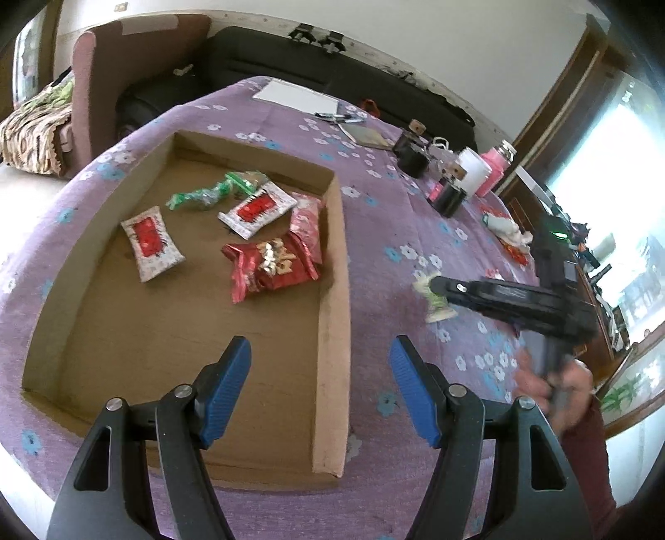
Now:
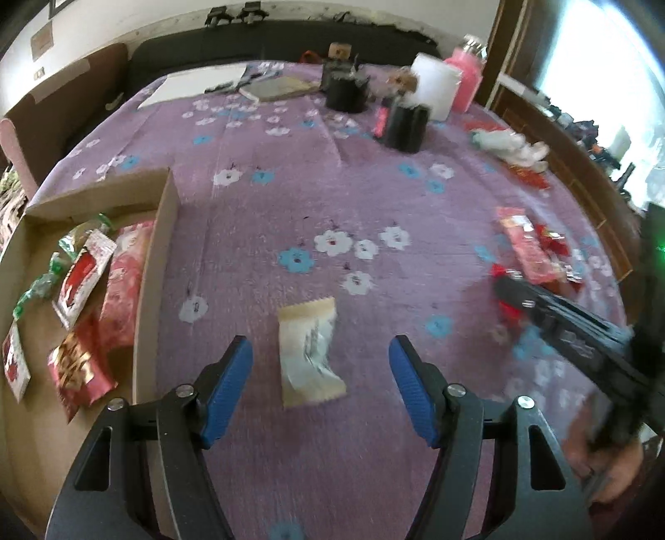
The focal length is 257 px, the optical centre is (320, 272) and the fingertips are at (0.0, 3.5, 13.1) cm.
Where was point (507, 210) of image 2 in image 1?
[493, 271]
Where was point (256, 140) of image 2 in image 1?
[362, 174]
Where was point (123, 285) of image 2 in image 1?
[310, 227]
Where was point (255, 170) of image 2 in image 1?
[366, 195]
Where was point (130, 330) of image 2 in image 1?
[314, 254]
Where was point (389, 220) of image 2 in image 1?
[433, 251]
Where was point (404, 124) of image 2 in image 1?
[448, 198]
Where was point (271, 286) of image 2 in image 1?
[382, 262]
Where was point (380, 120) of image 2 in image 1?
[435, 191]
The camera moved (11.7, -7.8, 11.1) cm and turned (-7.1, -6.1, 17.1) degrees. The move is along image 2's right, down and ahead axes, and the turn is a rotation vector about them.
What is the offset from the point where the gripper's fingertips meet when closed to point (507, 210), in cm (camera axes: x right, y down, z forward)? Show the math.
In image 1: (493, 271)
Lens distortion: too large to triangulate
Estimated depth ≈ 21.9 cm
Right of the camera ≈ 20.4 cm
Down from the camera ≈ -6.7 cm
From the fingertips = (right, down, depth) - fingertips = (20.4, -6.7, 21.9) - (0.0, 3.5, 13.1) = (20.4, -10.2, 8.8) cm
Would the fingertips close on that exact spot? no
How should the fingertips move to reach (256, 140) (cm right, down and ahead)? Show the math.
In image 1: (362, 174)
Lens distortion: too large to triangulate
Estimated depth ≈ 24.0 cm
Right of the camera ≈ -6.7 cm
Down from the camera ≈ -14.0 cm
From the fingertips = (right, down, depth) - fingertips = (-6.7, -14.0, 24.0) - (0.0, 3.5, 13.1) = (-6.7, -17.5, 10.9) cm
Would the fingertips close on that exact spot? no
